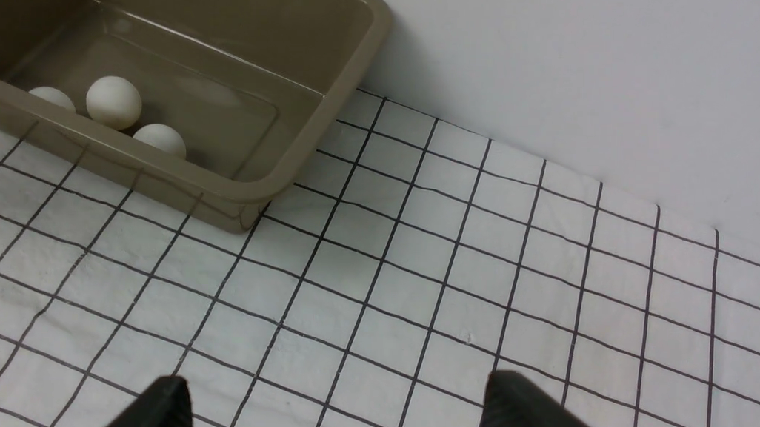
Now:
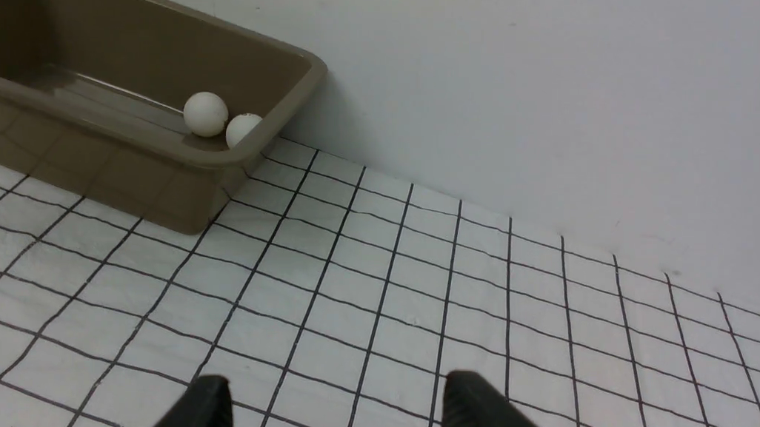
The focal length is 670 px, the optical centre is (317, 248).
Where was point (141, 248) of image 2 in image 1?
[187, 255]
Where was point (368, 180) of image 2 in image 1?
[438, 140]
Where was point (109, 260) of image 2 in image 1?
[156, 273]
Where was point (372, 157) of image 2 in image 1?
[446, 106]
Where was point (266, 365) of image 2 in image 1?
[306, 401]
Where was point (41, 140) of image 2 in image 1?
[80, 146]
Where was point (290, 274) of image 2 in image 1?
[340, 280]
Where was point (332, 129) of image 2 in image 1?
[401, 77]
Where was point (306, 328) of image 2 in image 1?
[351, 353]
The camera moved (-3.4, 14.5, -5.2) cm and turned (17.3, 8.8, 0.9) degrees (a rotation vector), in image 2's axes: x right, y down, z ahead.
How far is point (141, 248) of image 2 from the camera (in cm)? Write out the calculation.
Match in image 1: (187, 255)
Lens distortion: small
With the camera's turn undone = (187, 255) rotated by (-17.3, -8.8, -0.9) degrees = (67, 473)
Parallax in y = 473 - 248 = 225 px
Pixels from centre = 473 - 248 = 225 px
Depth = (focal length * move down - pixels from centre * move ahead) / parallax = (670 * 14.5 - 225 * (-5.2)) / 225 = (9715 - (-1170)) / 225 = 10885 / 225 = 48.4 cm
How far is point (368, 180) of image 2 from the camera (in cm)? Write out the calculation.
Match in image 1: (438, 140)
Lens distortion: small
With the camera's turn undone = (438, 140) rotated by (-17.3, -8.8, -0.9) degrees = (333, 343)
Parallax in y = 343 - 180 = 163 px
Pixels from centre = 343 - 248 = 95 px
Depth = (focal length * move down - pixels from centre * move ahead) / parallax = (670 * 14.5 - 95 * (-5.2)) / 163 = (9715 - (-494)) / 163 = 10209 / 163 = 62.6 cm
